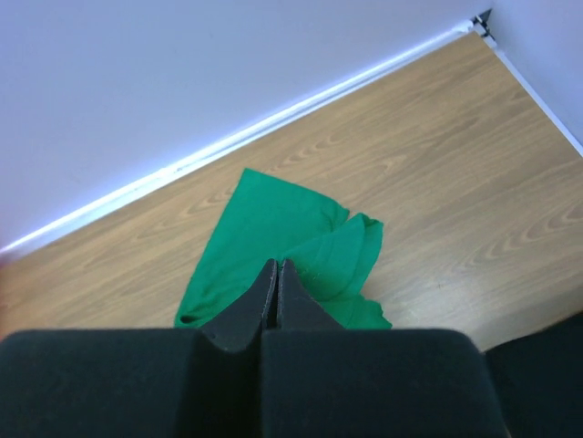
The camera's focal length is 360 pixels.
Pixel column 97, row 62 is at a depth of 15.3 inches.
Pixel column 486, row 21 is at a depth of 21.3 inches.
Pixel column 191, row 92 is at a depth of 18.5 inches.
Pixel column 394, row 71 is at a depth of 20.9 inches.
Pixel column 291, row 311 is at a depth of 3.6 inches.
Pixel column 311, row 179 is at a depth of 20.0 inches.
